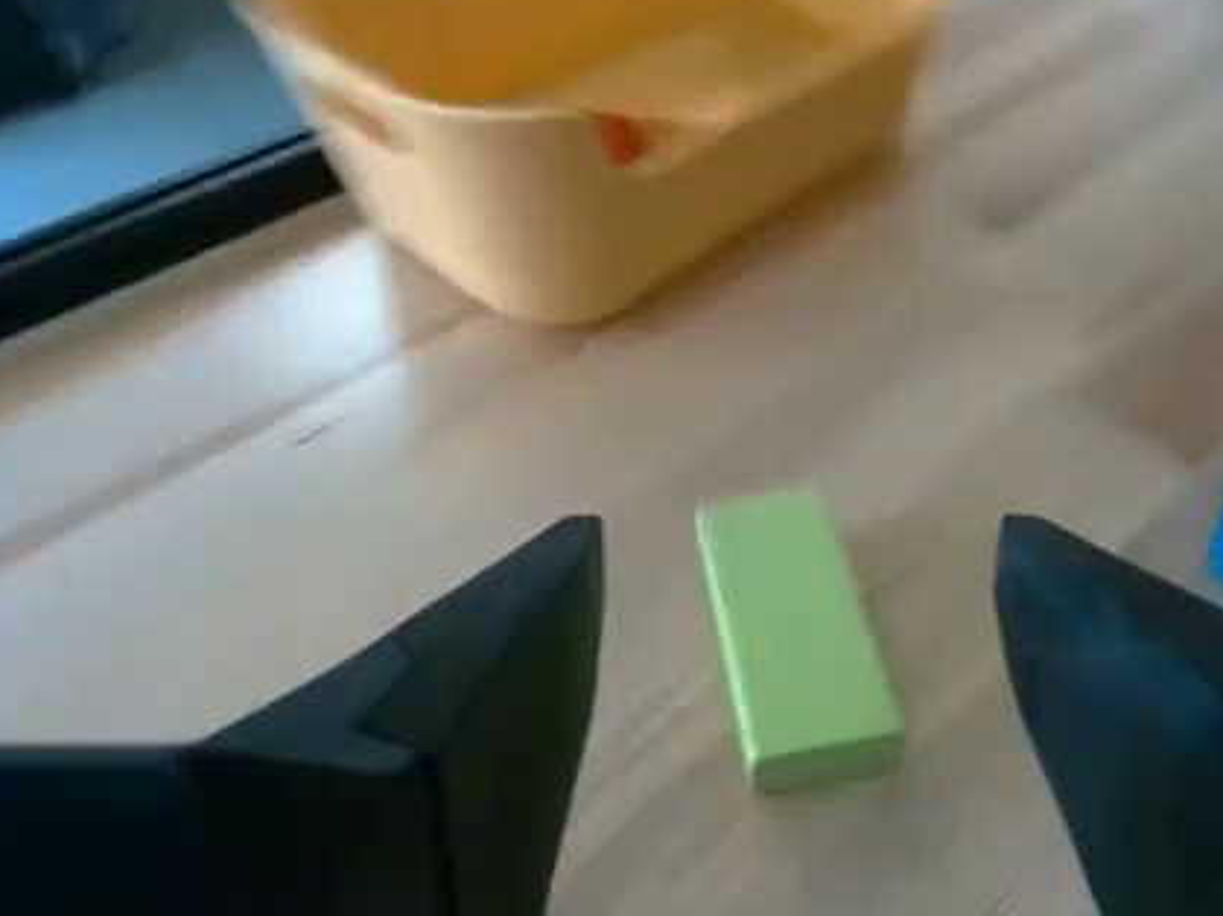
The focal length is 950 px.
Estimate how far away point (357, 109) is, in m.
0.25
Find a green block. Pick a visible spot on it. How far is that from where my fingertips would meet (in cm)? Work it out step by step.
Where the fingertips would meet: pixel (812, 564), depth ≈ 11.0 cm
Green block: pixel (795, 640), depth ≈ 19.0 cm
Forward = object depth − fingertip depth = 19.0 − 11.0 = 8.0 cm
Right of the fingertips ≈ 0.4 cm
Down from the fingertips ≈ 2.9 cm
Total distance = √(forward² + right² + down²) = √(8.0² + 0.4² + 2.9²) = 8.5 cm
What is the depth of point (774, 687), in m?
0.18
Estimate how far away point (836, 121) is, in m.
0.30
